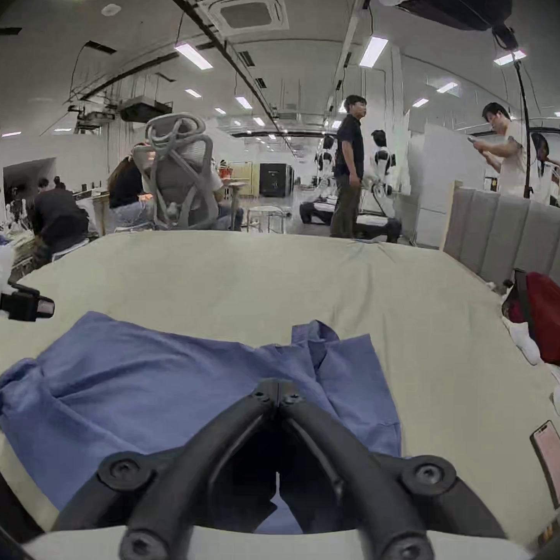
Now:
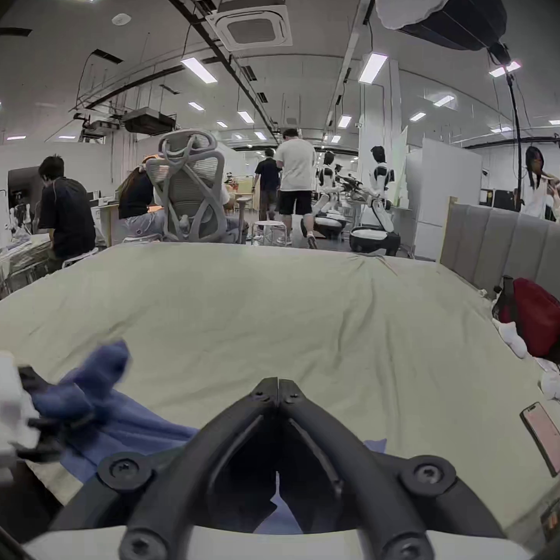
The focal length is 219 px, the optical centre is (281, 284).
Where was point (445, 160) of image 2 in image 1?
[448, 146]
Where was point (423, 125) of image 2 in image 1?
[425, 111]
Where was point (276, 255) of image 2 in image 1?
[269, 242]
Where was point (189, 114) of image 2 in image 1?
[186, 101]
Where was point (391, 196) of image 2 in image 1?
[392, 181]
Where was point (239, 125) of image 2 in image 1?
[238, 111]
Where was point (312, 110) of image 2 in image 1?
[312, 95]
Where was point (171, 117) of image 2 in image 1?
[168, 104]
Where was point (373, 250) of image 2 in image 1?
[373, 237]
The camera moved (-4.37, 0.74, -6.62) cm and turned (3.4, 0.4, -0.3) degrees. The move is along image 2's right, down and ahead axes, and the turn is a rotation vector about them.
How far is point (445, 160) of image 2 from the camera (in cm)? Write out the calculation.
In image 1: (448, 146)
Lens distortion: too large to triangulate
Estimated depth ~ 210.3 cm
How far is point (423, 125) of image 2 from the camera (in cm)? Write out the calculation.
In image 1: (425, 111)
Lens distortion: too large to triangulate
Estimated depth ~ 475.5 cm
